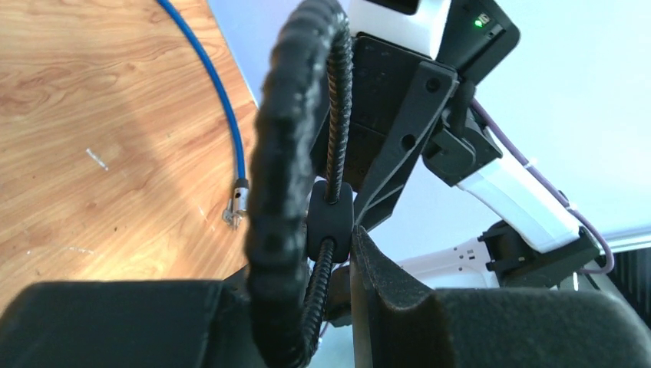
camera to pixel (120, 169) distance pls
a: 34.3 centimeters b: 4.0 centimeters c: 8.2 centimeters d: 16.8 centimeters
Answer: a
camera to pixel (391, 239) distance pls
a: 87.7 centimeters b: 40.5 centimeters
Answer: a
camera to pixel (236, 171) distance pls
a: 38.3 centimeters b: 54.1 centimeters
Answer: b
Please determine how far apart pixel (391, 239) and pixel (456, 107) are.
a: 15.4 centimeters b: 31.6 centimeters c: 64.6 centimeters
Answer: c
Along the viewing direction, how far away is pixel (456, 107)?
a: 26.6 centimeters b: 17.5 centimeters
Answer: a
Which is closer to where the photo was taken from, pixel (510, 190) or pixel (456, 23)?
a: pixel (510, 190) b: pixel (456, 23)
Answer: b
How far is pixel (117, 254) from me, looking through this camera?
a: 150.2 centimeters b: 68.9 centimeters c: 31.6 centimeters
Answer: c
Give me the direct distance from pixel (236, 171) to pixel (117, 254).
a: 5.2 centimeters b: 11.4 centimeters c: 2.4 centimeters d: 24.8 centimeters
Answer: d
